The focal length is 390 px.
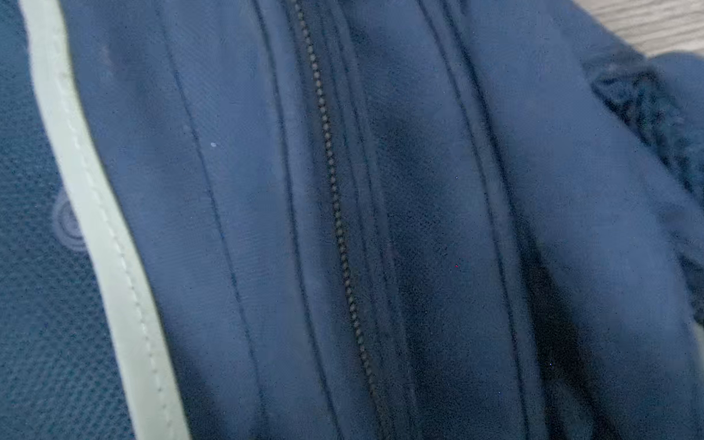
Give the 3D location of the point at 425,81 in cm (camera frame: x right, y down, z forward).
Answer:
(1.8, -3.1, 9.5)

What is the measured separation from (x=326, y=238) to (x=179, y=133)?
4.2cm

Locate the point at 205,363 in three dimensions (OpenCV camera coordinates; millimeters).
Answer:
(-34, 32, 95)

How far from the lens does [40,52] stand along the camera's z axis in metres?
0.098

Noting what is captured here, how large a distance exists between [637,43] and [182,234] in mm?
145

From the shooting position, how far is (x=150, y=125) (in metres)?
0.098

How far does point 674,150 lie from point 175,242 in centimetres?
11.9

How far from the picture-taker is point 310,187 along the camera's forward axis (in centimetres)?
8.8

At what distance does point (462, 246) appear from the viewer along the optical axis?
0.091m

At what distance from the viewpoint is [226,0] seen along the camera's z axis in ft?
0.302

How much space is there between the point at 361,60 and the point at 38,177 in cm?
8.6

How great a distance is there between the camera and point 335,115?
0.095m

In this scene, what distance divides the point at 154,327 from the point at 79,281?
26mm

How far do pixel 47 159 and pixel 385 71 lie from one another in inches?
3.46

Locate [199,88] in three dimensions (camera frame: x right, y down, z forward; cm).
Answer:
(-3.4, -2.8, 9.7)

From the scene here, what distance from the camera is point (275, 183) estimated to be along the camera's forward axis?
0.293 ft

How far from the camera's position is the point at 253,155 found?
0.301 feet

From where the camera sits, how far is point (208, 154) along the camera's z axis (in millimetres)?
97
